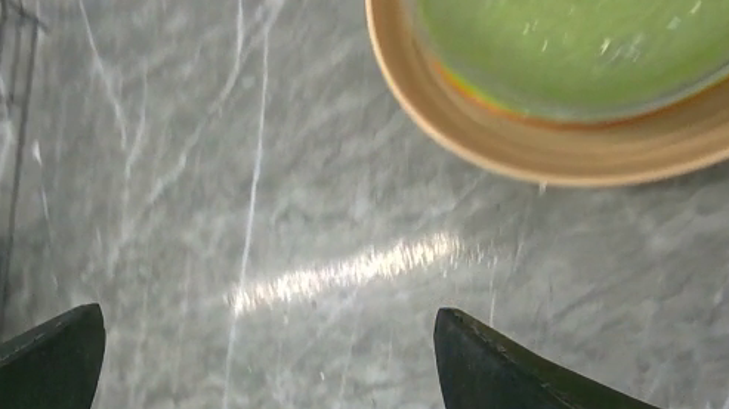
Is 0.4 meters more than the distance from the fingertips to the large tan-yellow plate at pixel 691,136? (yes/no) Yes
